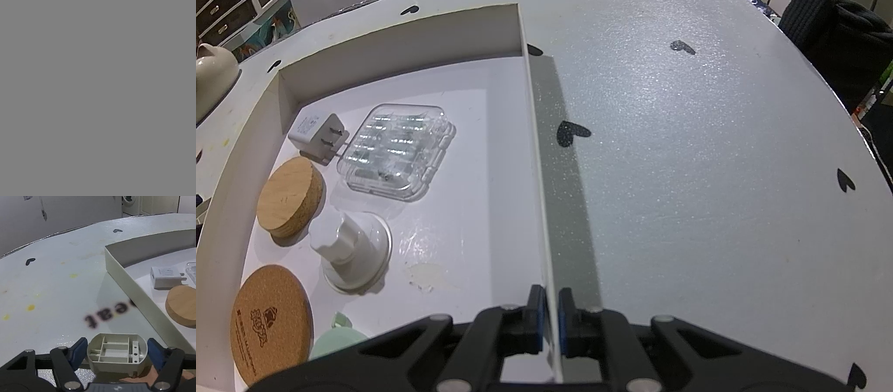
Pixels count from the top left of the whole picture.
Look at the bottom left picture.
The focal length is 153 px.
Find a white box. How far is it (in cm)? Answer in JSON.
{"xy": [128, 283], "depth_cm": 21.1}
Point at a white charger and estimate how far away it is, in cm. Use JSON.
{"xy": [166, 277], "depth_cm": 22.9}
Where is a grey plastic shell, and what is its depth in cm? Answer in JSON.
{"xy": [118, 351], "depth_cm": 14.3}
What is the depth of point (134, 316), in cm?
21.2
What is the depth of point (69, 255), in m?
0.32
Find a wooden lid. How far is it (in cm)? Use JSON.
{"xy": [187, 307], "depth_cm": 19.7}
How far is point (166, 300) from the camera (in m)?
0.21
